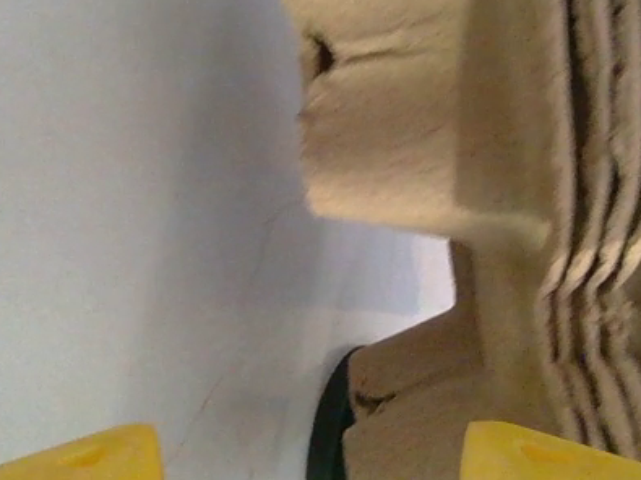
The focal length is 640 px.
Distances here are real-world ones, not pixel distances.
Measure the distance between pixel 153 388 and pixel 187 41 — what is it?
91 millimetres

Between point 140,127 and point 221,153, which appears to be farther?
point 221,153

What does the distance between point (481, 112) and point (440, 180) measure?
1.3cm

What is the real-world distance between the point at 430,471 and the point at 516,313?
1.46 inches

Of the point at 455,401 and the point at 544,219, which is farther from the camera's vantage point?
the point at 455,401

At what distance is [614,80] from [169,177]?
0.108 meters

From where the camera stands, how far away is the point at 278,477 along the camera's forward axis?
209mm

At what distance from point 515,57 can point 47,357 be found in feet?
0.345

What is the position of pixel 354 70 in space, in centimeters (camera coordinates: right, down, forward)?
(0.6, -3.1, 11.5)

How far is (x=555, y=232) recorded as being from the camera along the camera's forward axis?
0.101 meters

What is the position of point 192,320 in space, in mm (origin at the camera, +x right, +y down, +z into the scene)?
(-34, 21, 171)

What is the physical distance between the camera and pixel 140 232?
0.153 meters

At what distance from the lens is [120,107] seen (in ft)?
0.482

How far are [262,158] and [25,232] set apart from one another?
9.0 cm

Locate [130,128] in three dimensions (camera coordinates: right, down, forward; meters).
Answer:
(-0.045, -0.027, 0.150)

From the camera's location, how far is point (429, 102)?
0.356ft

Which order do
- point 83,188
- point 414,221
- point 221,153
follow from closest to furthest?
point 414,221, point 83,188, point 221,153

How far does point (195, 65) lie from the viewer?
0.171 m

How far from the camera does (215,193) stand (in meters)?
0.180

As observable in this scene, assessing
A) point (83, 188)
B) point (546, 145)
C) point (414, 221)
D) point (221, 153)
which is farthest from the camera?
point (221, 153)

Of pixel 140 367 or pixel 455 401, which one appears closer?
pixel 455 401

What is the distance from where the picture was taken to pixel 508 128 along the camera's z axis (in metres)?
0.101

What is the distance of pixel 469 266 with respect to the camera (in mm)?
136
